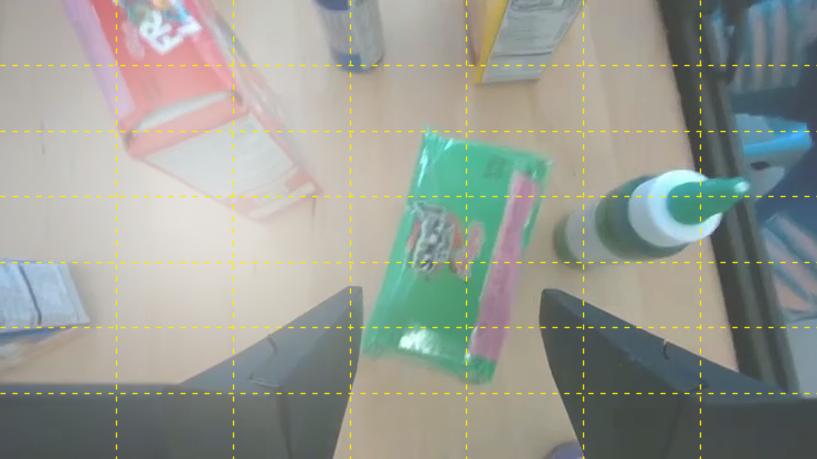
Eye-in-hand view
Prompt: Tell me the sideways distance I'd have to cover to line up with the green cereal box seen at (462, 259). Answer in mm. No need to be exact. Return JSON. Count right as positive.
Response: {"right_mm": 4}

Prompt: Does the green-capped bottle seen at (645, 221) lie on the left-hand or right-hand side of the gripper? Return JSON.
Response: {"result": "right"}

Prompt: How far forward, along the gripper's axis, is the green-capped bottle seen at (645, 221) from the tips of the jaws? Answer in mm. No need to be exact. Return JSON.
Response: {"result_mm": 49}

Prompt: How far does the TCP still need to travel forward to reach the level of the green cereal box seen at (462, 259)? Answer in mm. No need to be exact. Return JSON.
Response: {"result_mm": 9}

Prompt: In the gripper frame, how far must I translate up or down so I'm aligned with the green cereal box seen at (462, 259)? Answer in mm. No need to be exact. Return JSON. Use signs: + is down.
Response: {"down_mm": -9}

